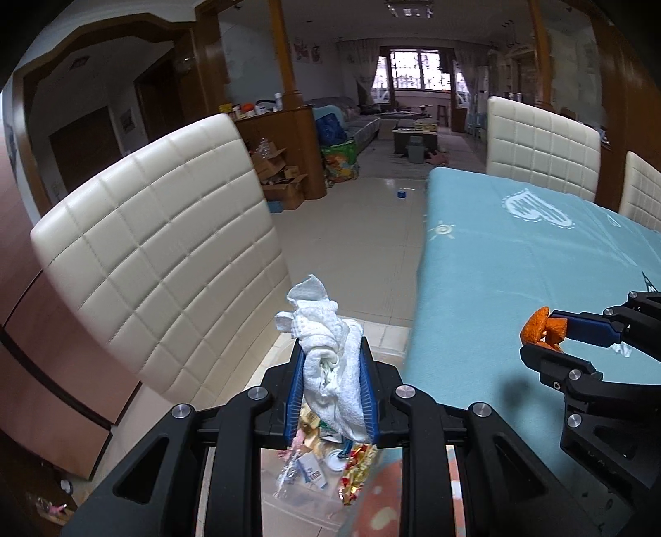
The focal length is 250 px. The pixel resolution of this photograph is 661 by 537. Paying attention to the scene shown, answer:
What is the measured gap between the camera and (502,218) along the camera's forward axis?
0.335m

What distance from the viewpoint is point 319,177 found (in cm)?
220.3

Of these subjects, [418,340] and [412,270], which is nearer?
[418,340]

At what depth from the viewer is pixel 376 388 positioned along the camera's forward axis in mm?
82

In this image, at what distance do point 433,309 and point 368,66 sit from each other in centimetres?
614.4

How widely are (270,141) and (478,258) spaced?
7.269ft

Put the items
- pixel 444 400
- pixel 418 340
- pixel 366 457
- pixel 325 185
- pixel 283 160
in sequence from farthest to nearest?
1. pixel 325 185
2. pixel 283 160
3. pixel 366 457
4. pixel 418 340
5. pixel 444 400

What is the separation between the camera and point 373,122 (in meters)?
3.599

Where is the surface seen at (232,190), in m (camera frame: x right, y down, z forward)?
(-0.172, -0.158, 0.402)

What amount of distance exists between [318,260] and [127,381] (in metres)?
1.363

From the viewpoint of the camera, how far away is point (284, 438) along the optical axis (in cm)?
6.3

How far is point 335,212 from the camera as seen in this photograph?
204.0 centimetres

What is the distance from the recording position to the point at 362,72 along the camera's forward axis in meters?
4.211

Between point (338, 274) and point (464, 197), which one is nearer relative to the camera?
point (464, 197)

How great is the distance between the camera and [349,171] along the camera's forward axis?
2.470m

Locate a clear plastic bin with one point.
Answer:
[314, 467]

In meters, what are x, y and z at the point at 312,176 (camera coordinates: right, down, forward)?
(-0.167, -0.940, 2.157)

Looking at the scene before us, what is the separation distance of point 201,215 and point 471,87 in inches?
234.04
